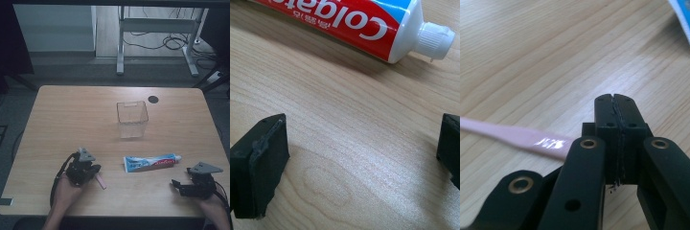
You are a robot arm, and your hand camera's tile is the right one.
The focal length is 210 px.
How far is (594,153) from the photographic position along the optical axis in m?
0.070

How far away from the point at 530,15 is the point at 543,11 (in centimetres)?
1.2

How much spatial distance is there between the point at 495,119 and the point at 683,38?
15.3 centimetres

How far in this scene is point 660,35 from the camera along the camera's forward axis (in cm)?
16.1

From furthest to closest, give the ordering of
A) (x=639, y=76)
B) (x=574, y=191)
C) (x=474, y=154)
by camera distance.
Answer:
(x=639, y=76) > (x=474, y=154) > (x=574, y=191)

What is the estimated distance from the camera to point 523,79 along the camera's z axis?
14.4cm

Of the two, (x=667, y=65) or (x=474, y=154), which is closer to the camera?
(x=474, y=154)

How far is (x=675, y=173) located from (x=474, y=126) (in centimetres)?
11.4

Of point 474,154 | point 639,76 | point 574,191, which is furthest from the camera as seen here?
point 639,76

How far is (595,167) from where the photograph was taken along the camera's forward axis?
0.063 meters

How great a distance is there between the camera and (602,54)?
15.3cm

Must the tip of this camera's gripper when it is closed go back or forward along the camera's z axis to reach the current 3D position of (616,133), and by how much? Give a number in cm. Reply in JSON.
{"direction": "back", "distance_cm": 2.9}

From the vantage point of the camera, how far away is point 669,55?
0.502ft

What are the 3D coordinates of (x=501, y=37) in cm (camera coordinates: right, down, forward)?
(-5.3, -5.6, 15.9)

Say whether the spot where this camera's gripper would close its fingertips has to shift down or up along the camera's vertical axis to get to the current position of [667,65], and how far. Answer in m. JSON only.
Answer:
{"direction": "up", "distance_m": 0.039}

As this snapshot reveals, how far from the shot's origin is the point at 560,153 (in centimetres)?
12.4

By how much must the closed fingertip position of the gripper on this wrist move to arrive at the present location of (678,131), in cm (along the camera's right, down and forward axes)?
(4.5, 0.9, 1.8)

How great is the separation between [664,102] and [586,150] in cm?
9.0

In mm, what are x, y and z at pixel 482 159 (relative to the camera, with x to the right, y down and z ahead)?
(-51, 25, 123)

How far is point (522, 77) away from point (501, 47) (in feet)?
0.099

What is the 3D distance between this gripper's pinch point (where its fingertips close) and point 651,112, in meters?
0.037

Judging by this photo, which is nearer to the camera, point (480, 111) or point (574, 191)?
point (574, 191)

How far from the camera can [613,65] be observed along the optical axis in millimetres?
149

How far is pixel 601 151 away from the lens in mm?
70

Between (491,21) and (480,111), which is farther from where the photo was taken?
(491,21)

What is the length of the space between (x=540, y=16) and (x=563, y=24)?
2.0 cm

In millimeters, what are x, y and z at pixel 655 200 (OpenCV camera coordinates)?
(28, 30, 69)
